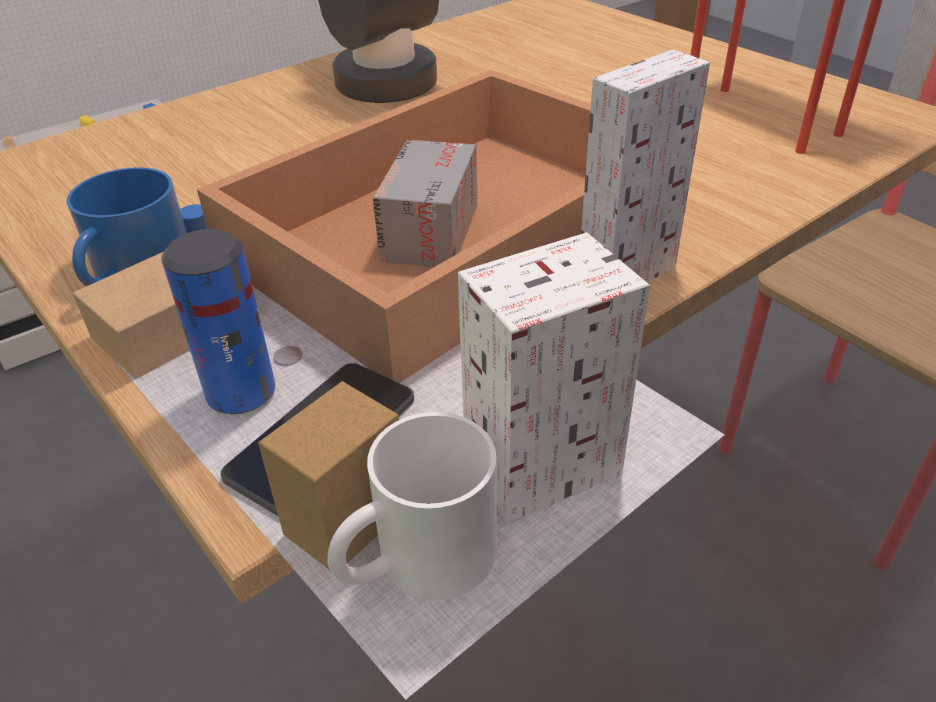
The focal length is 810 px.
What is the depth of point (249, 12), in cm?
304.4
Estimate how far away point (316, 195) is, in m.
0.808
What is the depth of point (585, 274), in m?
0.460
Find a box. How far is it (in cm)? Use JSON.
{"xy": [643, 158], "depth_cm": 63.0}
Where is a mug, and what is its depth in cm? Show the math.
Position in the image: (422, 533)
Opposite edges: (405, 591), (437, 412)
Size in the image = √((437 - 405)² + (591 - 412)²) = 182 px
Physical size ≈ 10.9 cm
Distance from the camera = focal length × physical size / size in the image = 810 × 10.9 / 182 = 48.5 cm
